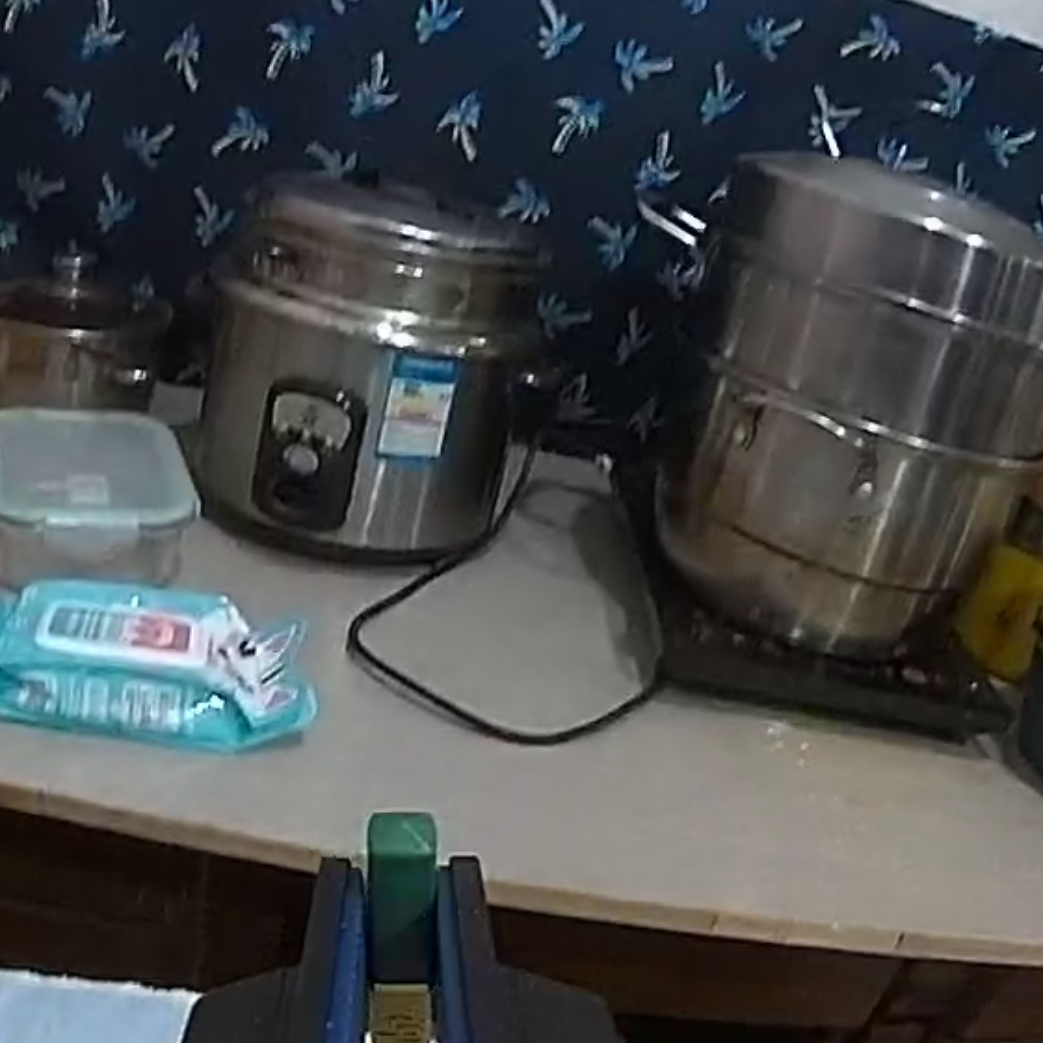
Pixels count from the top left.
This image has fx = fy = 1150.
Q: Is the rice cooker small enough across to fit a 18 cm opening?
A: no
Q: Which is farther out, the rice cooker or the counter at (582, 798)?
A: rice cooker
